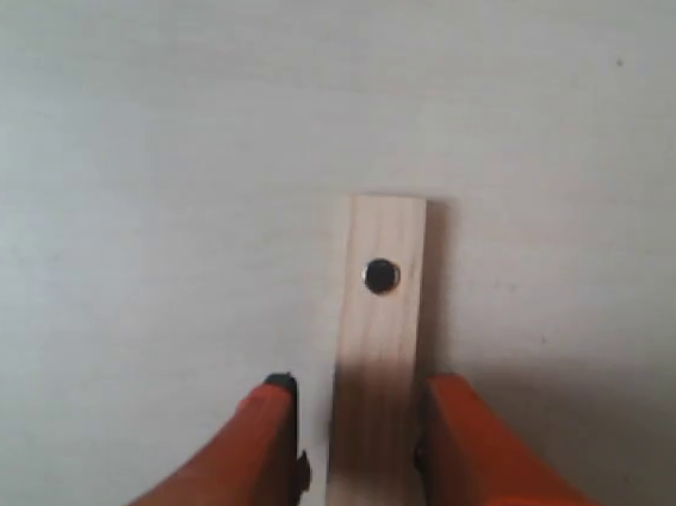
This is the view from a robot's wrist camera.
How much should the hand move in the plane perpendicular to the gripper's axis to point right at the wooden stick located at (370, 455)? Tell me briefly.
Move the gripper 0.1 centimeters right and 0.7 centimeters down.

